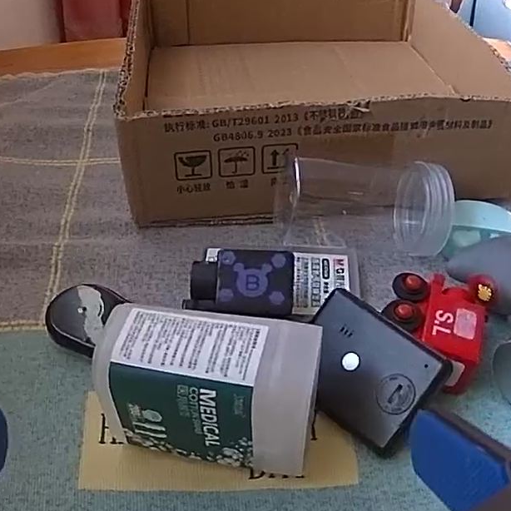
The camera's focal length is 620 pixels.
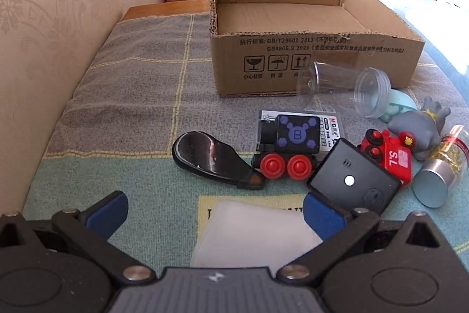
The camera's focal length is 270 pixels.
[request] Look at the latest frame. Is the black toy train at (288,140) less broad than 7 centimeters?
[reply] yes
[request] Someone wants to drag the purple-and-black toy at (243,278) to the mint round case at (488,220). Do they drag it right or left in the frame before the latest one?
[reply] right
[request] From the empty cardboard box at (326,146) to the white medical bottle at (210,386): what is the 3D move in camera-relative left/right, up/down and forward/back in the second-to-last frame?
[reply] left by 6.5 centimeters, down by 10.8 centimeters, back by 12.1 centimeters
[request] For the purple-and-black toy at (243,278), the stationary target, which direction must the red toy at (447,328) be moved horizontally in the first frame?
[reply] left
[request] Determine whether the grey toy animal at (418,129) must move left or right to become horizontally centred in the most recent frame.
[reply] left
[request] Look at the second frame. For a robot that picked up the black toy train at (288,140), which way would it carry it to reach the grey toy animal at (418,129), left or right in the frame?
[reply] right
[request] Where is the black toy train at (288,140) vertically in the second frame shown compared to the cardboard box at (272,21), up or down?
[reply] down
